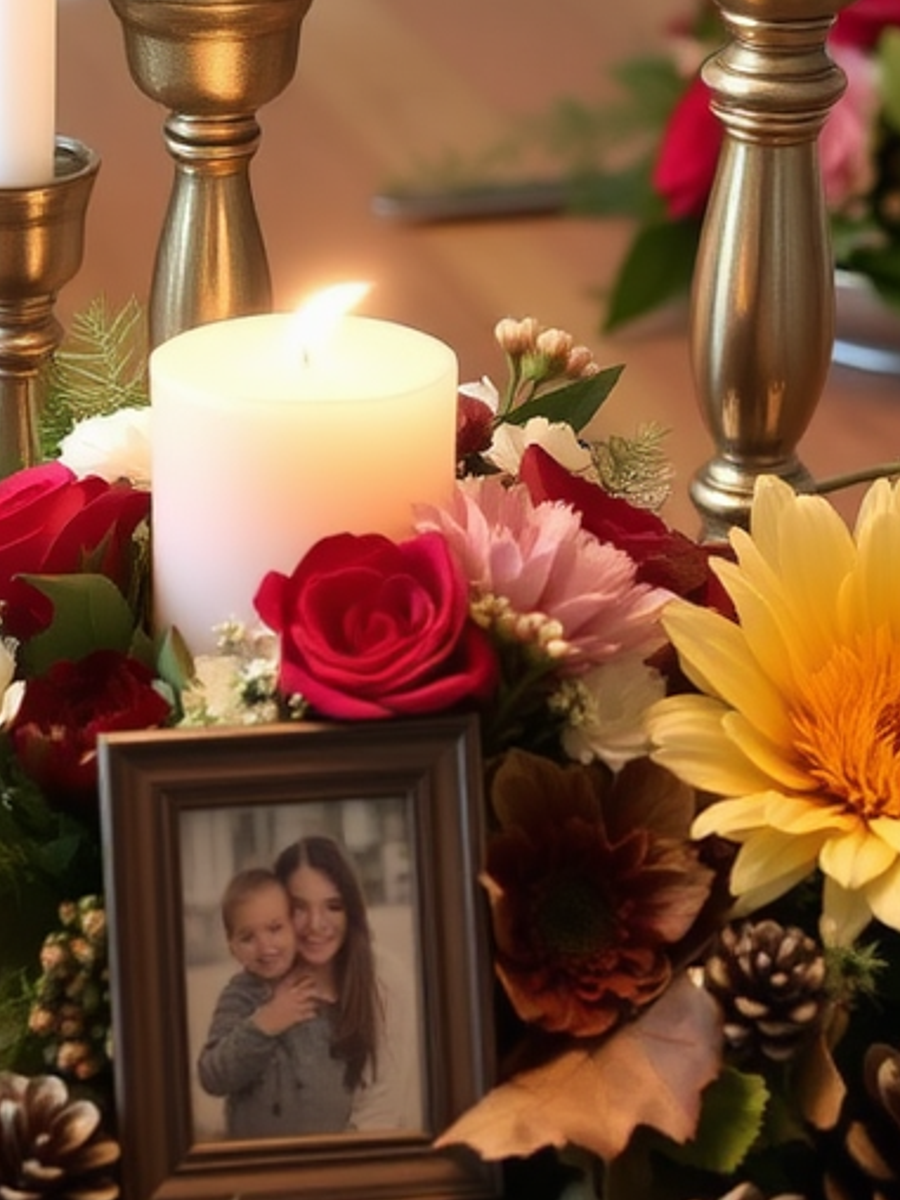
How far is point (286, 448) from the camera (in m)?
0.854
